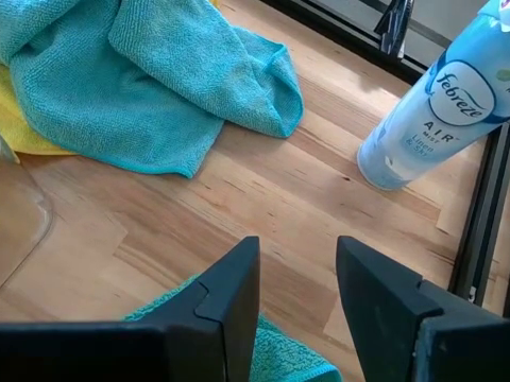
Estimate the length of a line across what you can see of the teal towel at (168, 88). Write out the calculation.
Physical size: about 22.6 cm
Edges: (14, 88), (299, 88)
Apparent size = 299 - 14 = 285 px
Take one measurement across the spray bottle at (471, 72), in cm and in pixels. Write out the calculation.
Physical size: about 5.5 cm
Edges: (451, 43), (505, 119)
Apparent size = sqrt((505 - 451)^2 + (119 - 43)^2) = 93 px
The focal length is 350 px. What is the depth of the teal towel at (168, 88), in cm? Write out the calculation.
Depth = focal length * physical size / apparent size = 350 * 22.6 / 285 = 27.8 cm
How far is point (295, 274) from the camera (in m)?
0.280
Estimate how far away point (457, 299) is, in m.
0.066
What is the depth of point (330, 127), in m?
0.337
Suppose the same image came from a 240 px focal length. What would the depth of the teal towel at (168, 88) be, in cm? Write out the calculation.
Depth = focal length * physical size / apparent size = 240 * 22.6 / 285 = 19.0 cm
